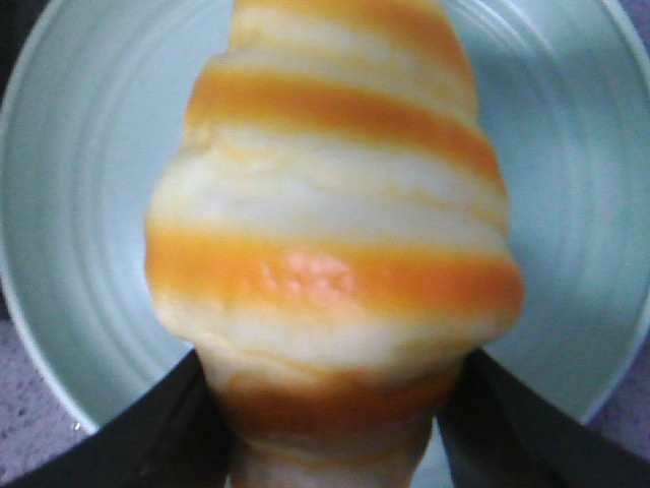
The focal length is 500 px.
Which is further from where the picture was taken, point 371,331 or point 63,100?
point 63,100

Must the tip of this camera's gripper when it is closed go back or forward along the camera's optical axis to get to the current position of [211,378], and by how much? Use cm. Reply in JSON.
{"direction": "back", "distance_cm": 2.4}

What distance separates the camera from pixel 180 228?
0.088 m

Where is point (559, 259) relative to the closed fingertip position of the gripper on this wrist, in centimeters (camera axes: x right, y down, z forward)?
(7.0, -2.3, 3.9)

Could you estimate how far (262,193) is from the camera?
83 millimetres

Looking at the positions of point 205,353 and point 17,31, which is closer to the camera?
point 205,353

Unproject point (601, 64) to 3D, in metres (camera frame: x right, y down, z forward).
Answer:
(0.081, -0.048, 0.146)

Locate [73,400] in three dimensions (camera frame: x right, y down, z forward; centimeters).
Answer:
(-7.2, 4.9, 14.7)

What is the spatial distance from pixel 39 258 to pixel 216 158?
97mm

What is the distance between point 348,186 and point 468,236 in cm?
2.2

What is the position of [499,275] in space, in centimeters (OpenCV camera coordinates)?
(3.0, 0.7, 8.6)

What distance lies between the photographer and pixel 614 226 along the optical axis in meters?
0.148

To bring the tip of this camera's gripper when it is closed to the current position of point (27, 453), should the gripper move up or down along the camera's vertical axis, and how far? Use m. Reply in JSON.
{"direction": "down", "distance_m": 0.044}

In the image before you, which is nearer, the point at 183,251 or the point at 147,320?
the point at 183,251

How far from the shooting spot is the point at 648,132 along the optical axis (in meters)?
0.141

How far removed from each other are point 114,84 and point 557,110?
0.455 feet

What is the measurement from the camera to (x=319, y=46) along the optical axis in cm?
8.8

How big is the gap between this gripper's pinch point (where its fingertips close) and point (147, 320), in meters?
0.077

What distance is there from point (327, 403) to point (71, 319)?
108 mm

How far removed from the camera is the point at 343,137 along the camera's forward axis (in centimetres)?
8.3

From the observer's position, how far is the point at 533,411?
0.079 meters

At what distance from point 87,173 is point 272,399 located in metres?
0.112

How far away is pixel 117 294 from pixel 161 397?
8.8 cm

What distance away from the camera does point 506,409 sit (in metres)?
0.079

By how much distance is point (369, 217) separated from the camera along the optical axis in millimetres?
80
